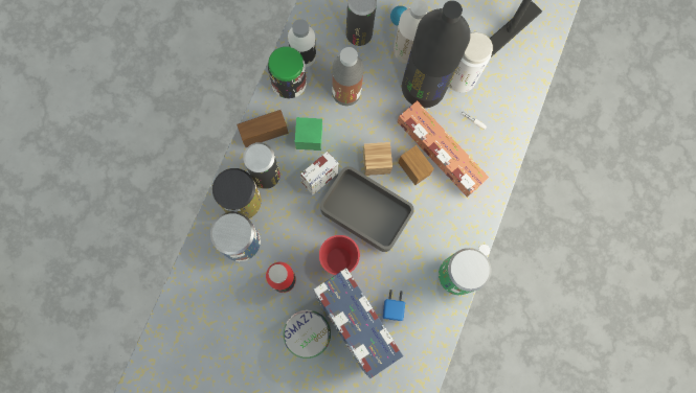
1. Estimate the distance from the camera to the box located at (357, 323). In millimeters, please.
977 mm
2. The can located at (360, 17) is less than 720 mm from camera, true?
nope
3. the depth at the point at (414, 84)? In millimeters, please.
1186 mm
